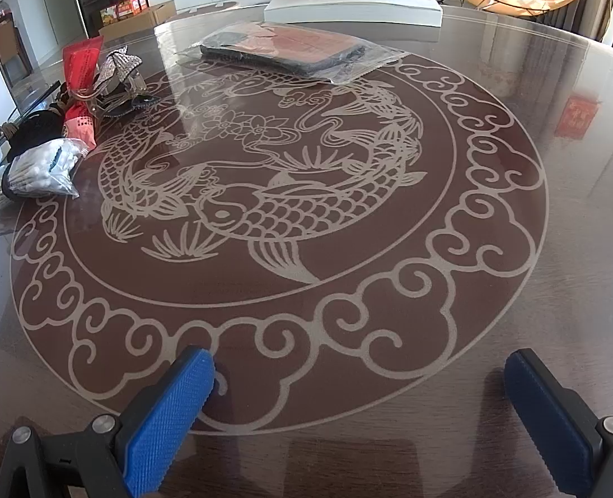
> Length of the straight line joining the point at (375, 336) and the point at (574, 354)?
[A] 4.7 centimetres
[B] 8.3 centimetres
B
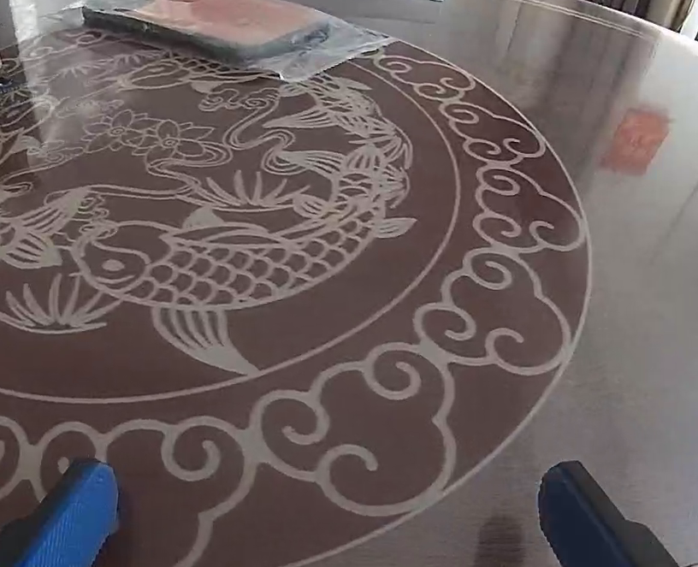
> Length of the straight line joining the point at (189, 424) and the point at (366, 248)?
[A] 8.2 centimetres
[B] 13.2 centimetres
A
